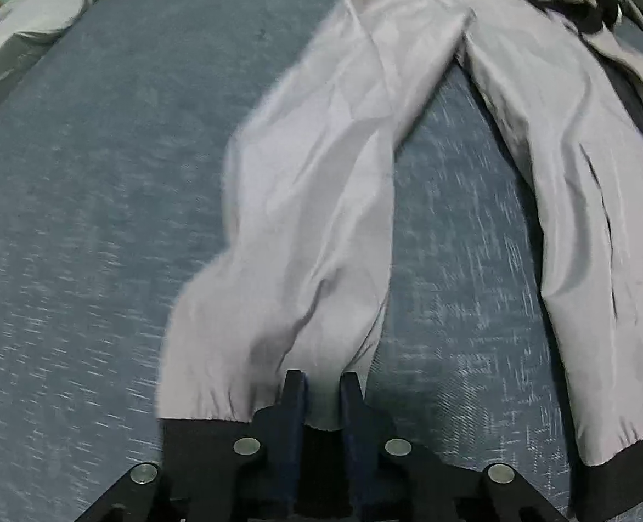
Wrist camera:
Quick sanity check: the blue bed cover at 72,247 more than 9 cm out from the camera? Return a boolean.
True
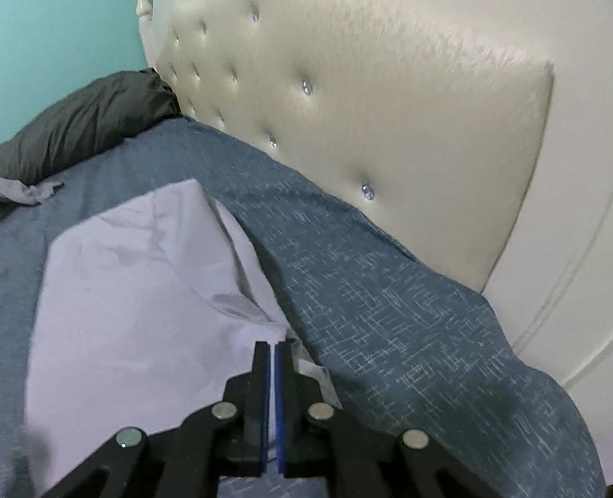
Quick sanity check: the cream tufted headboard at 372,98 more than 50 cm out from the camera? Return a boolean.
False
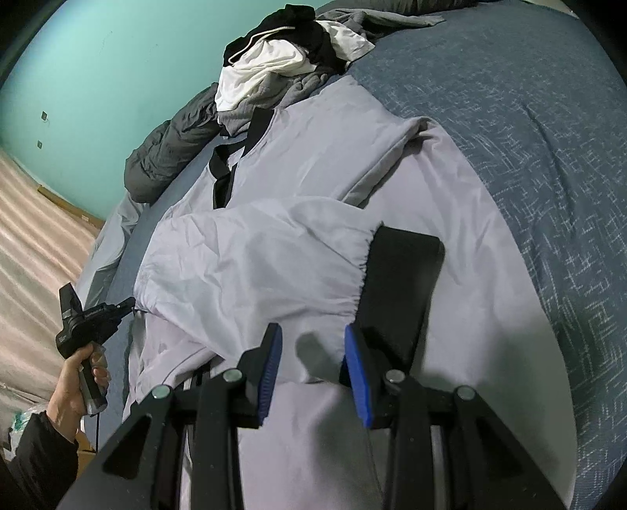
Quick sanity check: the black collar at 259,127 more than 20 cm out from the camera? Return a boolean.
True
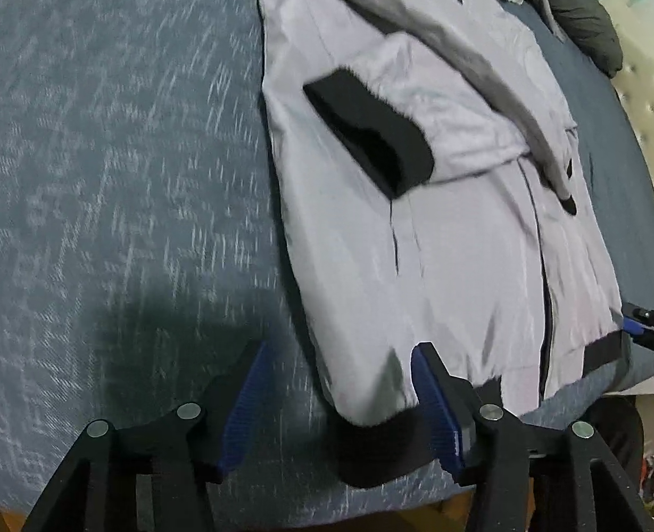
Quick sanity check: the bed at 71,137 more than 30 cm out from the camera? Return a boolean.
False
